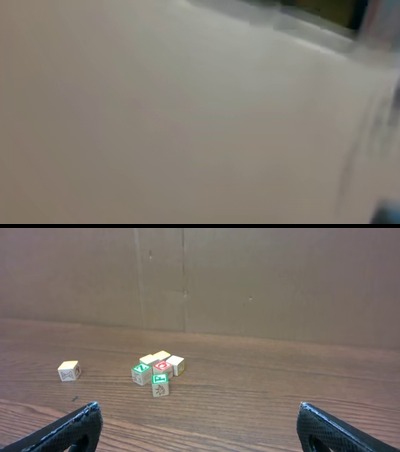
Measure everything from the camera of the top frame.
What depth does the camera see the spot at pixel (248,52) at in mm?
=> 844 mm, roughly.
What depth does the camera see the cardboard wall at pixel (77,118) at in mm?
=> 788 mm, roughly.
What depth does the camera see the spot at pixel (347,195) at in mm?
=> 862 mm, roughly.
What depth does the camera see the spot at pixel (329,173) at in mm?
=> 858 mm, roughly.
What depth does the camera see the spot at pixel (376,5) at in mm?
=> 2390 mm, roughly.
